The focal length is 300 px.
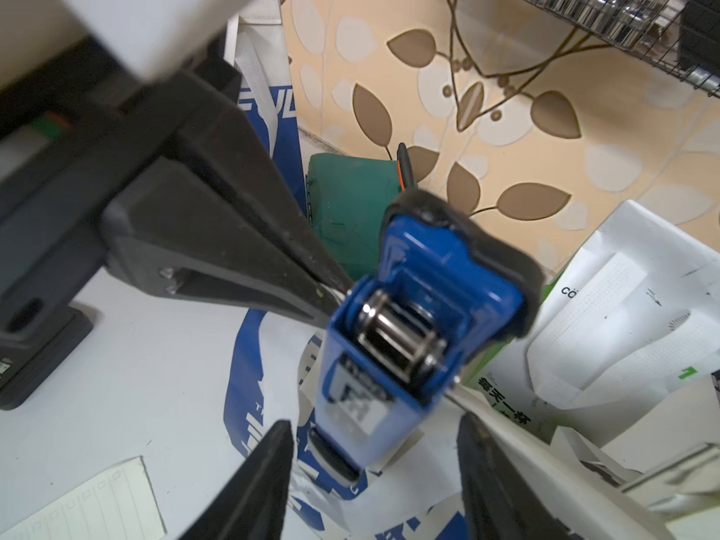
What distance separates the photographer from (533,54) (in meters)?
0.411

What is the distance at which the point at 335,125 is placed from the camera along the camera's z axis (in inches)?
24.65

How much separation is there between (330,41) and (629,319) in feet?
1.922

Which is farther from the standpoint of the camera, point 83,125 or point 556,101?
point 556,101

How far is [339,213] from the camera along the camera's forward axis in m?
0.450

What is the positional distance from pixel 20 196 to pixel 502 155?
56.9 cm

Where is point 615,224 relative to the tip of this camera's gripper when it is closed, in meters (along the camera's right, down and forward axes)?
(0.189, -0.081, 0.125)

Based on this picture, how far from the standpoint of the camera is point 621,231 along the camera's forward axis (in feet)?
0.723

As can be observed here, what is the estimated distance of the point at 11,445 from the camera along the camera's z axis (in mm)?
272

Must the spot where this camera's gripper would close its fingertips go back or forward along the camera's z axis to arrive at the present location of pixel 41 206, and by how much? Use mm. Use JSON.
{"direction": "back", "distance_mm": 27}

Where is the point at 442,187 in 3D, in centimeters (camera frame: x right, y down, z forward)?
(16.5, -15.2, 59.1)

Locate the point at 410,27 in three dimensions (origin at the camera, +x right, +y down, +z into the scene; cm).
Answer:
(8.0, -35.6, 46.7)

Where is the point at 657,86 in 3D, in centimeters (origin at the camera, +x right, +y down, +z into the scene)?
(38.3, -22.1, 37.1)

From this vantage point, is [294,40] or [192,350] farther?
[294,40]

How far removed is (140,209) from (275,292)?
0.043 metres

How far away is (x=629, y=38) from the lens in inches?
9.86

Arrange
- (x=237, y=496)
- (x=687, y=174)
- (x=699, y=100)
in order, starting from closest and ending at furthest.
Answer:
(x=237, y=496) → (x=699, y=100) → (x=687, y=174)

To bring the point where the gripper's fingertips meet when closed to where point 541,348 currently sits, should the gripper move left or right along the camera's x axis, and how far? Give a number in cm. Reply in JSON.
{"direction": "right", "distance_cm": 16.2}

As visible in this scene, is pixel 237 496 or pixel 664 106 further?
pixel 664 106

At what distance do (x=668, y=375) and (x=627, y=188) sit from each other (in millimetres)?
346

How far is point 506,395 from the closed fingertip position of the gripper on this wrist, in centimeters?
27.8

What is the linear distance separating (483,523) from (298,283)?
0.083 metres

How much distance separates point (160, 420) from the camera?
303 mm

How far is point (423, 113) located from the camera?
20.90 inches

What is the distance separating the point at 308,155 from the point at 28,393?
51.0cm

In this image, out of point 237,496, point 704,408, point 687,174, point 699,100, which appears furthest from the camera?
point 704,408

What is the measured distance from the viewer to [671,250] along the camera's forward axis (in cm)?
20.0
